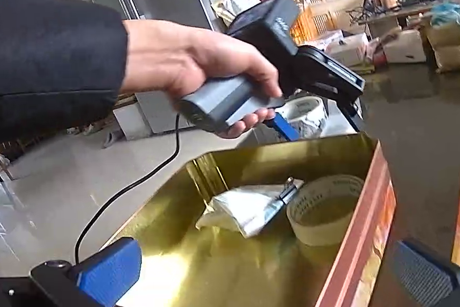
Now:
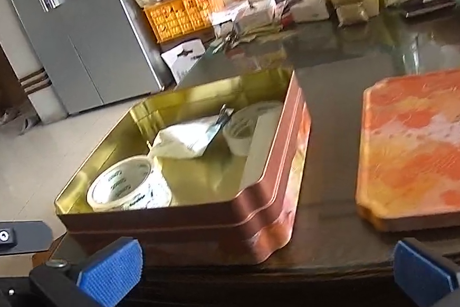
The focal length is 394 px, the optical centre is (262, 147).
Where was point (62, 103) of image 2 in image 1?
[146, 121]
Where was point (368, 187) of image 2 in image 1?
out of view
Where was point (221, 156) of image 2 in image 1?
[281, 236]
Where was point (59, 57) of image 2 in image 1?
hidden
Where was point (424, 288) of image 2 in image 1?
on the gripper
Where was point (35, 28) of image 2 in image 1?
hidden
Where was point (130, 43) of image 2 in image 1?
hidden
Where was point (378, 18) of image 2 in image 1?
out of view
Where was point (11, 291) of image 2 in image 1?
on the gripper
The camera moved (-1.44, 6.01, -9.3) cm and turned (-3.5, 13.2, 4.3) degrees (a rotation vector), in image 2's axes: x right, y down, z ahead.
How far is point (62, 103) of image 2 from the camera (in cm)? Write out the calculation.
Same point in image 1: (146, 121)
Lens distortion: too large to triangulate
Depth ≈ 268.8 cm
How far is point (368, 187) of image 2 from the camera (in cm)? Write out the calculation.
Same point in image 1: out of view, so can't triangulate
Depth ≈ 35.6 cm
